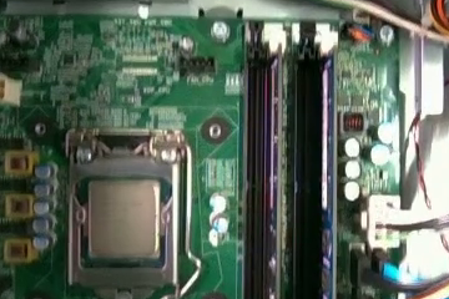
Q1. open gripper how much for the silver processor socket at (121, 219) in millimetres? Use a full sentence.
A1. The breadth of the silver processor socket at (121, 219) is about 30 mm.

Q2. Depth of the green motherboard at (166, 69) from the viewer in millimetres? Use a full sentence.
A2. The green motherboard at (166, 69) sits 214 mm from the camera.

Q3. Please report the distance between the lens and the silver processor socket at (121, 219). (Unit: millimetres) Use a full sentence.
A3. Looking through the camera, the silver processor socket at (121, 219) is about 206 mm away.

